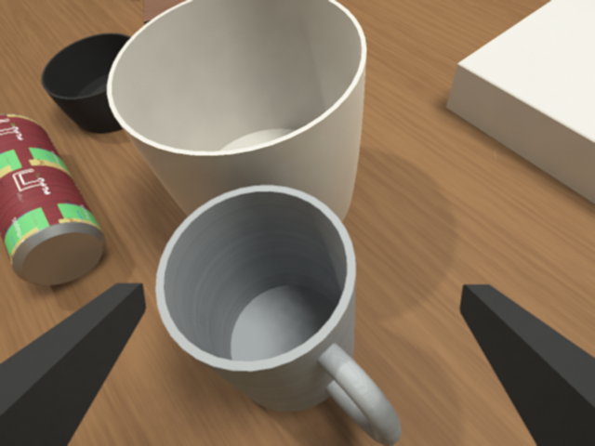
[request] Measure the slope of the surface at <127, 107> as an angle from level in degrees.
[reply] 89°
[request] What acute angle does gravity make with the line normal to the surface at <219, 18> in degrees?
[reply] 89°
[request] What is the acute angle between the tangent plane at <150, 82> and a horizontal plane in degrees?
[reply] 89°
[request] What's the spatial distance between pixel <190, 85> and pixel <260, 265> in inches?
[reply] 5.2 inches
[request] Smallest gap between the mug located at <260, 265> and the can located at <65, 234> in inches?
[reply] 3.9 inches
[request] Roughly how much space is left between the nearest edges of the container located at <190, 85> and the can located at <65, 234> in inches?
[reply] 2.1 inches
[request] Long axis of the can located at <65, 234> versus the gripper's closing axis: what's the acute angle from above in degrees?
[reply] 53°
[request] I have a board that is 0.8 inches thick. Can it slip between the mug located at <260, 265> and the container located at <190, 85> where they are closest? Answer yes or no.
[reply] No
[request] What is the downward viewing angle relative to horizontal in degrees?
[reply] 58°
